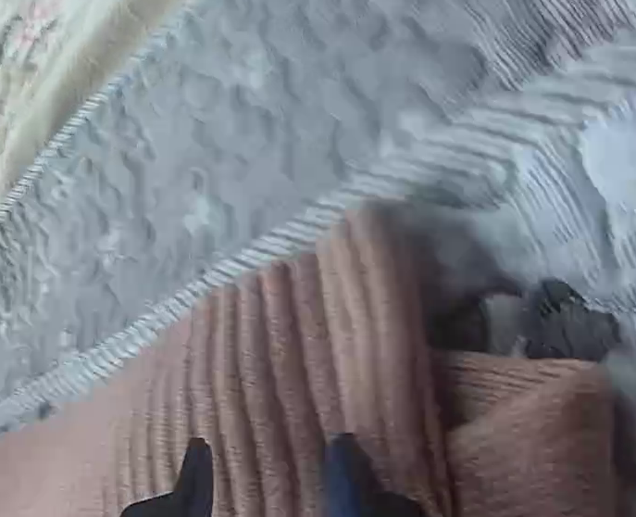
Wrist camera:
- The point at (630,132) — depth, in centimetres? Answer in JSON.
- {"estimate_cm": 10.2}
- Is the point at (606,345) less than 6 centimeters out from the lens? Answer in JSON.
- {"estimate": false}
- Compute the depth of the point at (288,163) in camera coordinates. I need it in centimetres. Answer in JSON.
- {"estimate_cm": 18.2}
